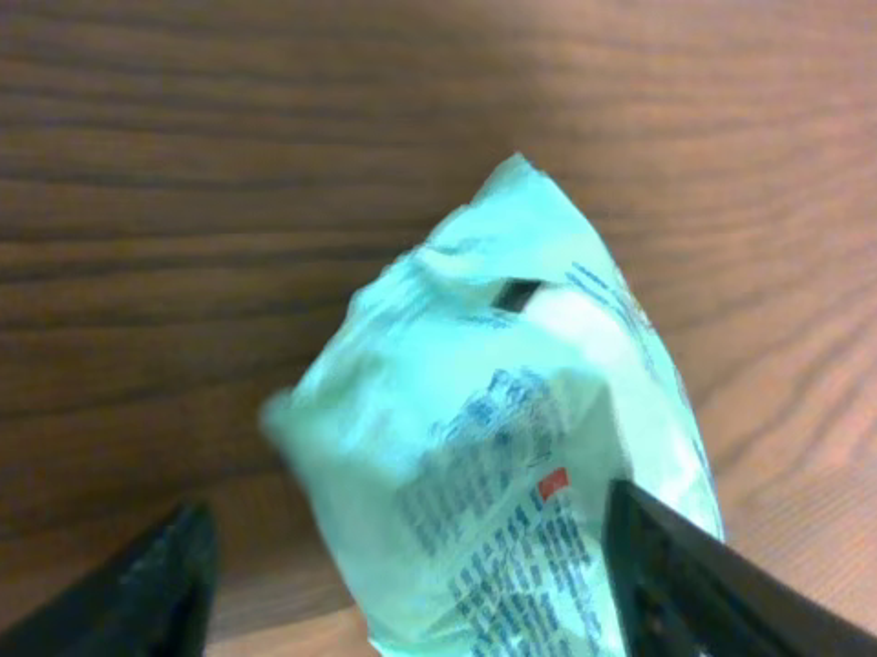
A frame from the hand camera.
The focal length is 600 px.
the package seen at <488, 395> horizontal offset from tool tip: right: 0.6 in
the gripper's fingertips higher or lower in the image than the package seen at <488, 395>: lower
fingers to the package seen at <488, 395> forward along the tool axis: 0.2 in
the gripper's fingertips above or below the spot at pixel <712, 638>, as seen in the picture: above
